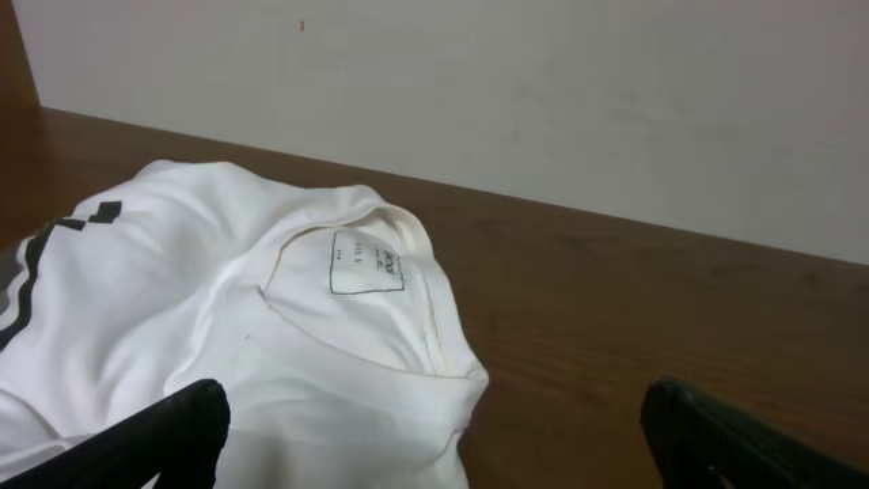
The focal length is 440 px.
* **T-shirt pixel:** <204, 326>
